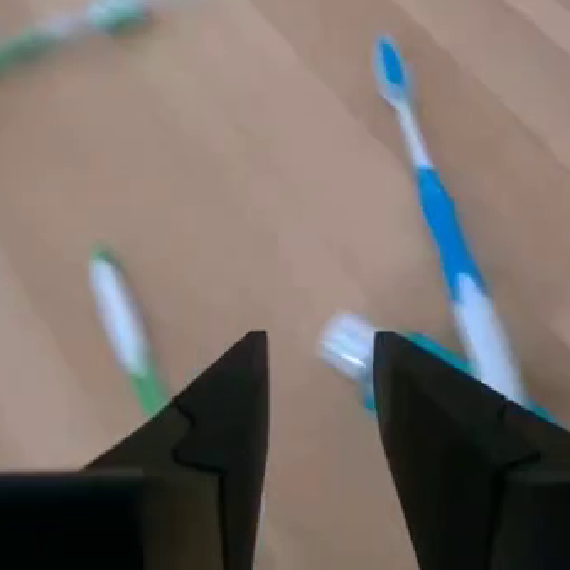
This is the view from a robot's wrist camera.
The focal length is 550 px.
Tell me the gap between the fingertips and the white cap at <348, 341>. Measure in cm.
12.8
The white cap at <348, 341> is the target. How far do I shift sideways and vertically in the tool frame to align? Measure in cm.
right 2.0 / down 5.9
